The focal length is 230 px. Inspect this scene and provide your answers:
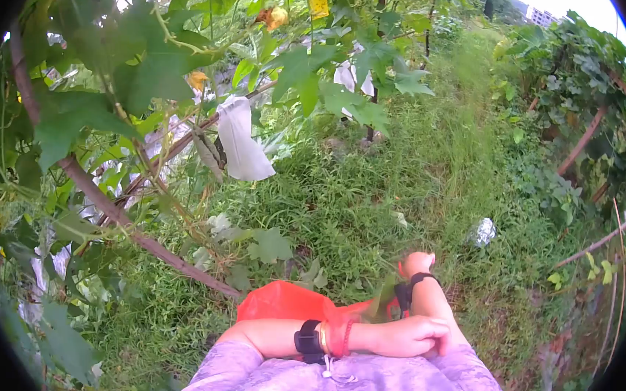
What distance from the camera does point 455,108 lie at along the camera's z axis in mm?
2204

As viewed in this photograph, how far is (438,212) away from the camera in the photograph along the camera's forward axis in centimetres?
153.5

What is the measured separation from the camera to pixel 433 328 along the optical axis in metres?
0.225

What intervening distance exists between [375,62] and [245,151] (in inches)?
18.78

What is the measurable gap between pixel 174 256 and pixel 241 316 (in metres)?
0.262

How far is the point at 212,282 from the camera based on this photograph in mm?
714

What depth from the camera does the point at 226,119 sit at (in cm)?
54.7

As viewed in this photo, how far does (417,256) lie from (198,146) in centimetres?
63.4

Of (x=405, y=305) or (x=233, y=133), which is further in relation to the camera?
(x=233, y=133)

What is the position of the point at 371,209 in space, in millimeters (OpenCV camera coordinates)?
(364, 93, 1387)

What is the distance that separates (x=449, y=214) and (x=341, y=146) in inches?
36.99

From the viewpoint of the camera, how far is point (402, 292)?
463 millimetres

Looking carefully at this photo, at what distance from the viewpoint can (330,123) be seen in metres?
1.646

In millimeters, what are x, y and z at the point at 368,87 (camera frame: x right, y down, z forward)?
(277, -535, 1016)

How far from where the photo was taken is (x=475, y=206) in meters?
1.412

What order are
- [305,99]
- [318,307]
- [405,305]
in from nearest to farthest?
[318,307]
[405,305]
[305,99]

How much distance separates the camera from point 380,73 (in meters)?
0.625

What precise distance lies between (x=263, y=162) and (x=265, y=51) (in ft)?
1.252

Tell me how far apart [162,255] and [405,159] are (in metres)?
1.705

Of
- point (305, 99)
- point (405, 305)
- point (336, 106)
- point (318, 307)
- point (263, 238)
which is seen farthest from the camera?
point (263, 238)

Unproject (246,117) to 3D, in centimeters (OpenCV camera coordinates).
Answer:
(-19.2, -22.2, 60.4)

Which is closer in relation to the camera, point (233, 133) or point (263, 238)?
point (233, 133)

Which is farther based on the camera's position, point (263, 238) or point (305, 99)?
point (263, 238)
